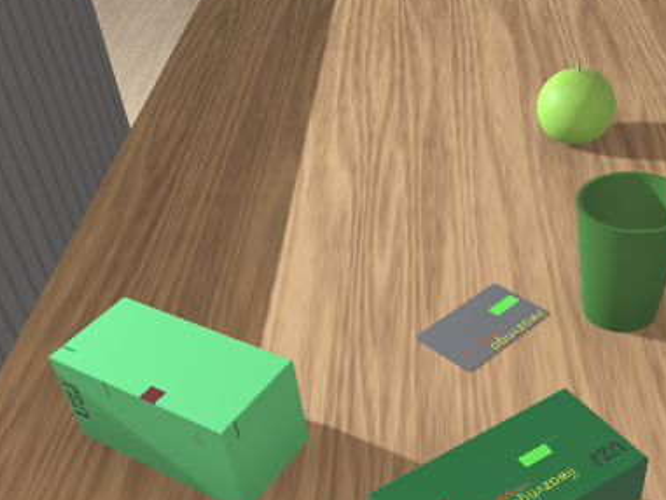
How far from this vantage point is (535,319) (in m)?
0.613

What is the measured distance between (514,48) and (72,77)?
0.681 metres

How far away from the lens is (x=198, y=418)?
0.473 meters

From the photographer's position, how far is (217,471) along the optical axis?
490mm

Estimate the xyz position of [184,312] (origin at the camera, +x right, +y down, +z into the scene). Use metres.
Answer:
(-0.114, 0.049, 0.670)

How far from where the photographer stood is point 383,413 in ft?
1.823

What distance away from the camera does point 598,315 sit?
1.944 feet

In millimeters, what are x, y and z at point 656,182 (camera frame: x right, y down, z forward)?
(221, -45, 582)

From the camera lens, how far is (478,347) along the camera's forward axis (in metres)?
0.596

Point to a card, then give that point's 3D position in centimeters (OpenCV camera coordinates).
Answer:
(481, 326), at (10.8, 5.5, 61.4)

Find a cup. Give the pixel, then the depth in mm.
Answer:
(628, 257), 546 mm

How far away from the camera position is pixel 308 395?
57.8 centimetres

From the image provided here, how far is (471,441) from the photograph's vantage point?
0.430 metres
